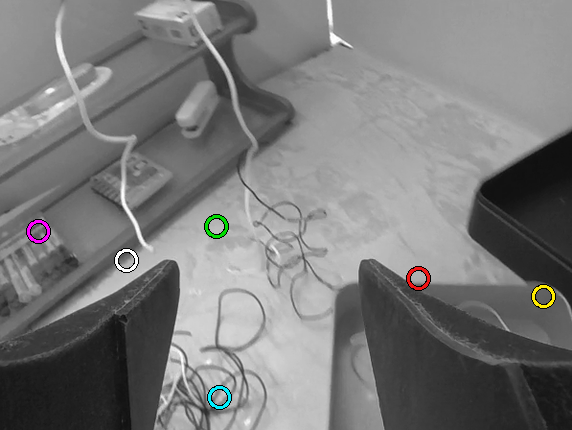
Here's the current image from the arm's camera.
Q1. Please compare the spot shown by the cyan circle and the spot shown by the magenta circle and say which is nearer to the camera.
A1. From the camera's viewpoint, the closer of the spot shown by the cyan circle and the spot shown by the magenta circle is the spot shown by the cyan circle.

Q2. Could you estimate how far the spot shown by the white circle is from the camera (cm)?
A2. The spot shown by the white circle lies at roughly 51.2 cm from the camera.

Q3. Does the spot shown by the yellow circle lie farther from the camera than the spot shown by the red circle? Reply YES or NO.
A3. NO.

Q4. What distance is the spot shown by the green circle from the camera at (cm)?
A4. The distance between the camera and the spot shown by the green circle comes out to 52.7 cm.

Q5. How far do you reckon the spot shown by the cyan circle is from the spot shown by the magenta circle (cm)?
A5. The spot shown by the magenta circle lies at a distance from the spot shown by the cyan circle of about 33.1 cm.

